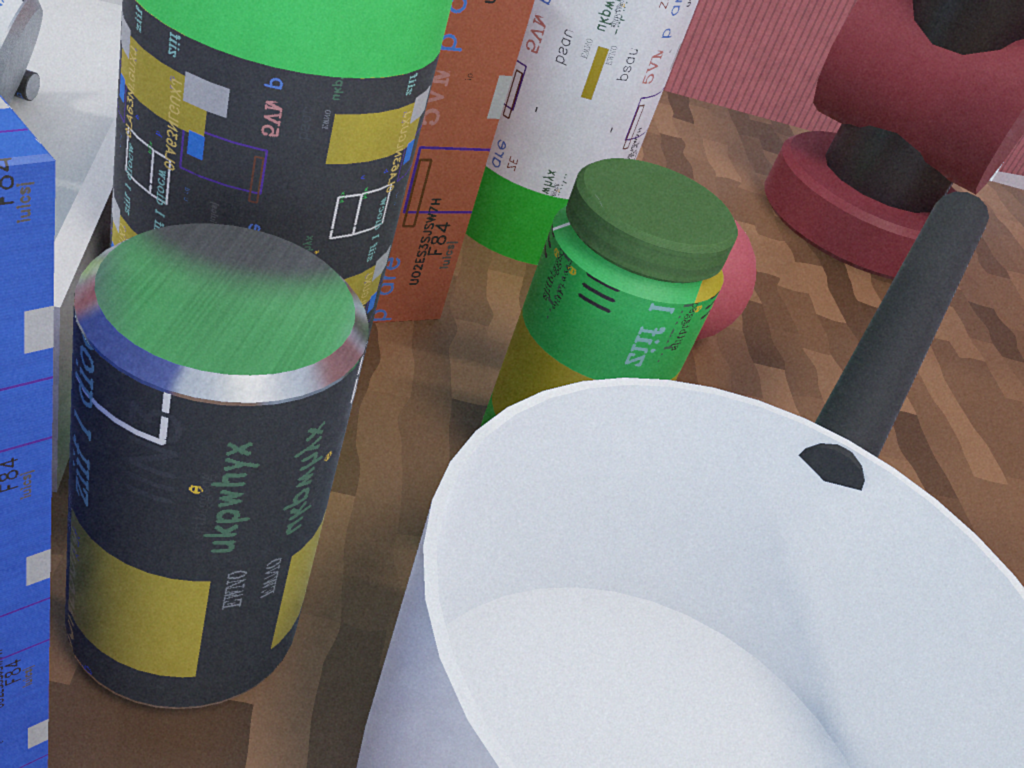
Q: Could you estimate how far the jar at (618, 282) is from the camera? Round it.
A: I'd estimate 33 centimetres.
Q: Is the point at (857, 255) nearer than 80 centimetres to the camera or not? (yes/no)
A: yes
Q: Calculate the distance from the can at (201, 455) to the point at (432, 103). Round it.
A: 21 centimetres
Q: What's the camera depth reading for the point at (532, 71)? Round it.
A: The point at (532, 71) sits about 47 centimetres away.
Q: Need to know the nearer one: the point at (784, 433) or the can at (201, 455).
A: The can at (201, 455) is nearer.
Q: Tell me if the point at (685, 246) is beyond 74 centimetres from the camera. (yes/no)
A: no
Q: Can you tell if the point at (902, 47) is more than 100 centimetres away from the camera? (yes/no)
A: no
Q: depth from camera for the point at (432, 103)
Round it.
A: Close to 39 centimetres.
